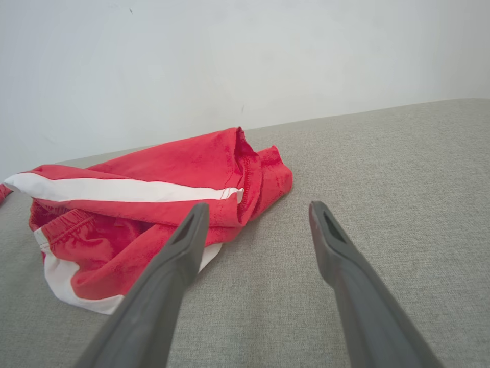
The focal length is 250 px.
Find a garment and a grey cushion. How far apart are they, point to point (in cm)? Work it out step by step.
Garment: at (112, 207), depth: about 22.2 cm
Grey cushion: at (452, 180), depth: about 23.5 cm
Gap in the image plane: about 31.8 cm
Depth gap = 23.5 - 22.2 = 1.3 cm
Straight-line distance = sqrt(gap in the image plane^2 + depth gap^2) = sqrt(31.8^2 + 1.3^2) = 31.8 cm
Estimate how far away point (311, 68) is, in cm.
55.2
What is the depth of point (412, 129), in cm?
33.0
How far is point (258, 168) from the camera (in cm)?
24.6
